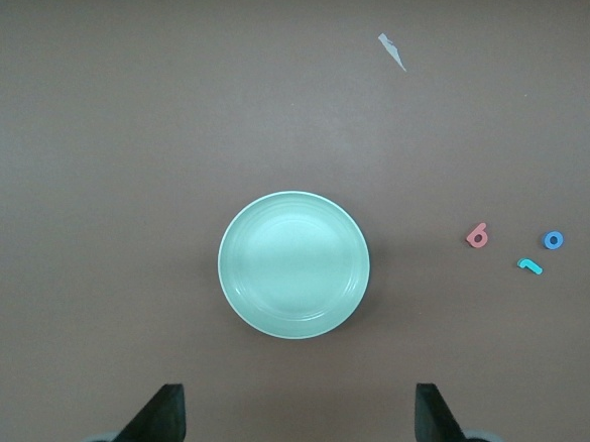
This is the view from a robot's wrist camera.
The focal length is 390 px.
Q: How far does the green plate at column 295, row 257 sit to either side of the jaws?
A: 3.2cm to the left.
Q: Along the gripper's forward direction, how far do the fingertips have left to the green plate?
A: Approx. 37.0cm.
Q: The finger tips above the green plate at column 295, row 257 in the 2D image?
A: No.
